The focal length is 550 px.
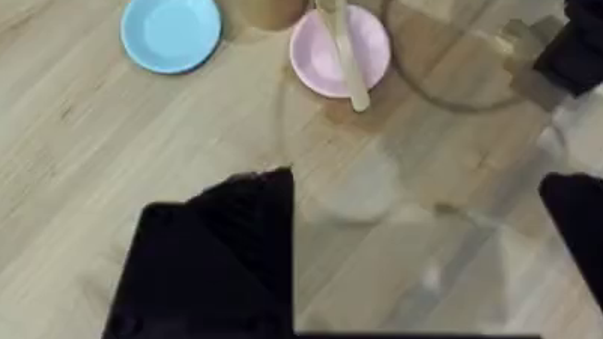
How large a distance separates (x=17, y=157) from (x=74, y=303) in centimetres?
12.1

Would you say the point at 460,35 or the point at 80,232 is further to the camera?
the point at 460,35

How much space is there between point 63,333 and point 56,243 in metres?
0.065

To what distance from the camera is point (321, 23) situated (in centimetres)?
43.5

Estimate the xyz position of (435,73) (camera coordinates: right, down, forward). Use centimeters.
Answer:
(10.7, -7.7, 43.6)

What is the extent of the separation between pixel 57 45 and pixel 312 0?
21.0 cm

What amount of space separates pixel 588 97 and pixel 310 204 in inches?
9.26

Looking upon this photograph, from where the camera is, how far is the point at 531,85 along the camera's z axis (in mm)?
434

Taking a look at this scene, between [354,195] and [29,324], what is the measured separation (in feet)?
0.832

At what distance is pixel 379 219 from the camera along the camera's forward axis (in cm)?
41.3

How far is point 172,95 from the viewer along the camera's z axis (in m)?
0.431

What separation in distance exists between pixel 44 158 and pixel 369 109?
0.836 ft

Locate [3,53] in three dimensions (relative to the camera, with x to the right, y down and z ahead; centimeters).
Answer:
(-24.1, -9.4, 43.7)

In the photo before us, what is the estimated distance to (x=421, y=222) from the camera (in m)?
0.412

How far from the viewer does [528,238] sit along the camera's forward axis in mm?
411

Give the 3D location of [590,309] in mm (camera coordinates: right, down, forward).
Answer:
(208, 100, 401)

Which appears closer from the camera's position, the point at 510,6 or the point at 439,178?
the point at 439,178

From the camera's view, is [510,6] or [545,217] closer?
[545,217]

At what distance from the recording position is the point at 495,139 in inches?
16.75

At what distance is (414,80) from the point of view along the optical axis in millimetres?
434

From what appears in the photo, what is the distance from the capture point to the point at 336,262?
0.406 m
